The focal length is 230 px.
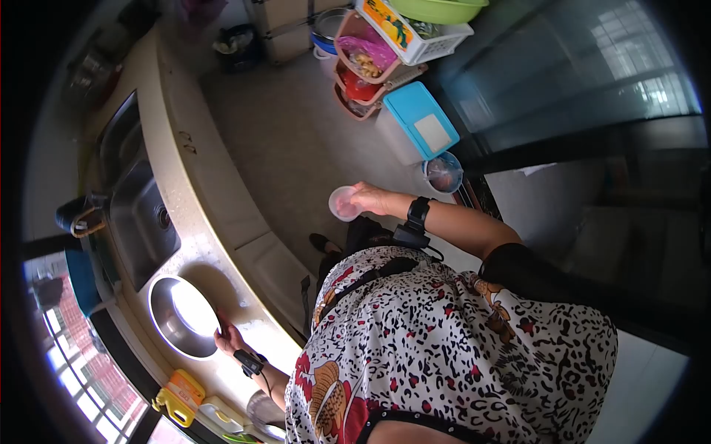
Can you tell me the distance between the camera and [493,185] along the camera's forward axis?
1.587 metres

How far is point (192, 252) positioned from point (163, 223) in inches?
15.31

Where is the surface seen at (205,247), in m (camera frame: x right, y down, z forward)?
(-0.465, 0.076, 0.519)

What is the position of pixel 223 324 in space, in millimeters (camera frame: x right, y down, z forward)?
(-416, 297, 500)

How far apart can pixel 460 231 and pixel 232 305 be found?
59.2 cm

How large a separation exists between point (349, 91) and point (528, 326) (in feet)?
3.503

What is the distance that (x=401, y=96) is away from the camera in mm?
1030

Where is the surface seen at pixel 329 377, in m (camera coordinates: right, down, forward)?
(-0.044, 0.171, 0.202)

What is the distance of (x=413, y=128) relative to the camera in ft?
3.416

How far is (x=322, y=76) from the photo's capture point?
1.262m

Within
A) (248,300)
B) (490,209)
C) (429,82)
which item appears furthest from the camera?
(490,209)

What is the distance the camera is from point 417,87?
1.035m

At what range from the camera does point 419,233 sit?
1.432 feet

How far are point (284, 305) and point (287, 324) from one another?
0.089 m

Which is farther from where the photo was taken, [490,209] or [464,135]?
[490,209]

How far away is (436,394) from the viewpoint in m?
0.128

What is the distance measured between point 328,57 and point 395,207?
1076 millimetres

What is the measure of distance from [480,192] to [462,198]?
221mm

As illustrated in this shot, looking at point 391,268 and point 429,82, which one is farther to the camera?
point 429,82

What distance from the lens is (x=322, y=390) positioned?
193 millimetres

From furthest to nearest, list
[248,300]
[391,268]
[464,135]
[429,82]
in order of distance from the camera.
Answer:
[464,135]
[429,82]
[248,300]
[391,268]

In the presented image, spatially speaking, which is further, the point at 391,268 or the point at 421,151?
the point at 421,151

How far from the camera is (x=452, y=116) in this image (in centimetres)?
114.8
